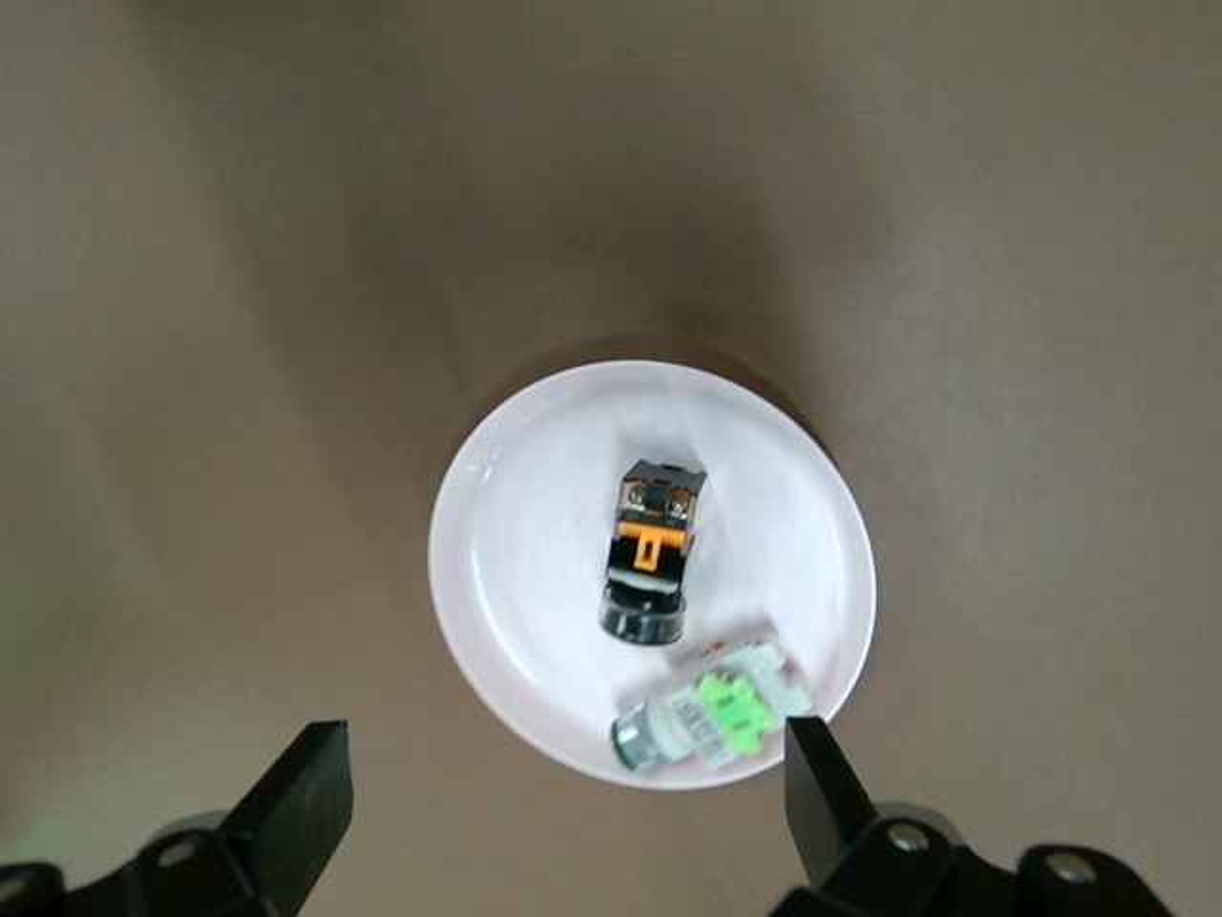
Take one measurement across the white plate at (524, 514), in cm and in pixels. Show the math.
Real span ≈ 18.4 cm
Edges: (430, 575), (873, 575)
Apparent span = 873 − 430 = 443 px
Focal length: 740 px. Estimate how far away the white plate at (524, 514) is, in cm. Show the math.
Depth = focal length × real span ÷ apparent span = 740 × 18.4 ÷ 443 = 30.7 cm
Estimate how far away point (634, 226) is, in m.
0.283
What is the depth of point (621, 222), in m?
0.284
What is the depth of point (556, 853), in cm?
36.1
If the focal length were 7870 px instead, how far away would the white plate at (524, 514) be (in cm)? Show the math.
Depth = focal length × real span ÷ apparent span = 7870 × 18.4 ÷ 443 = 326.9 cm
